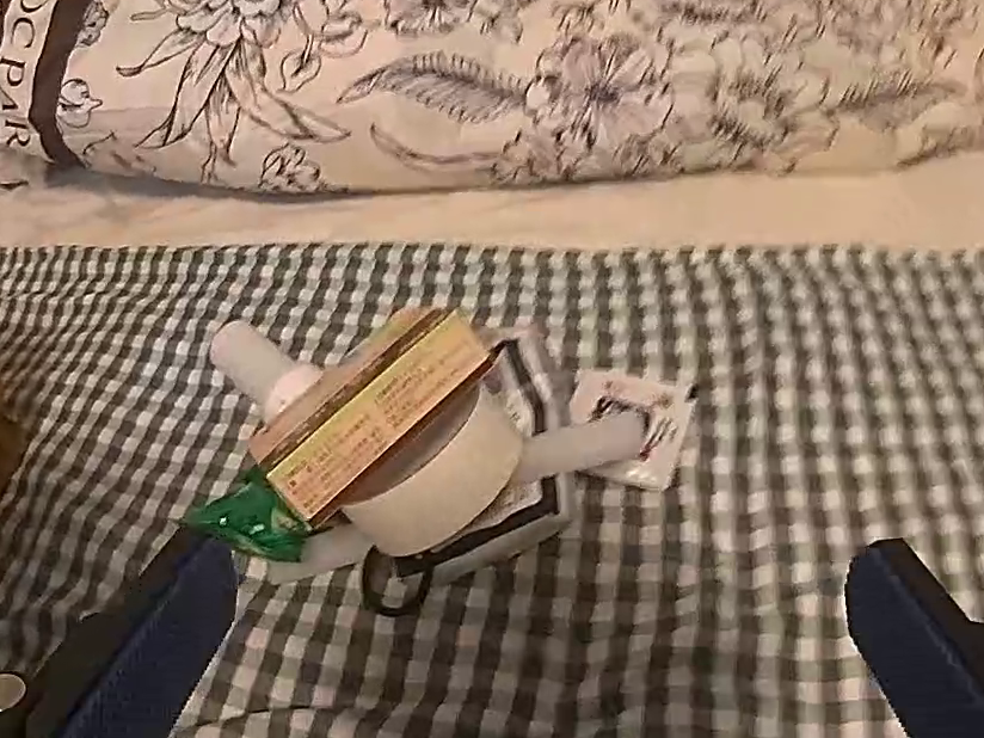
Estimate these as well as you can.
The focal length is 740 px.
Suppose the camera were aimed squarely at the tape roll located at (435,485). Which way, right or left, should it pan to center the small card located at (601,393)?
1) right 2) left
1)
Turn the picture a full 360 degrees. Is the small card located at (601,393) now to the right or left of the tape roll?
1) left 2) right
2)
